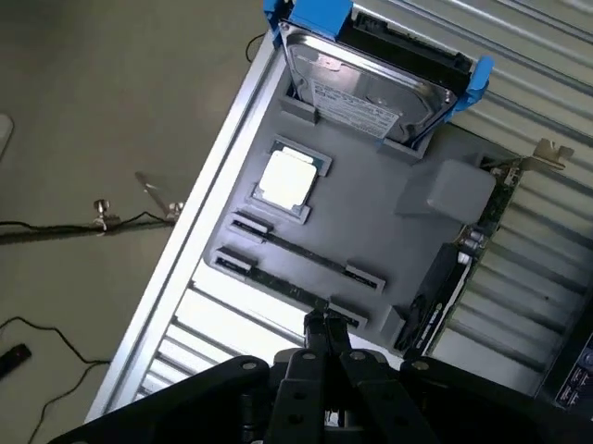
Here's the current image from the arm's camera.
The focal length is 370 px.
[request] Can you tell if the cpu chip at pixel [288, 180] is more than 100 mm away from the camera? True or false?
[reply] True.
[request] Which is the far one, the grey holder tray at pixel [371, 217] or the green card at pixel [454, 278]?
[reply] The grey holder tray.
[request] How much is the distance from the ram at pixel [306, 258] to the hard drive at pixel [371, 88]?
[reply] 159 mm.
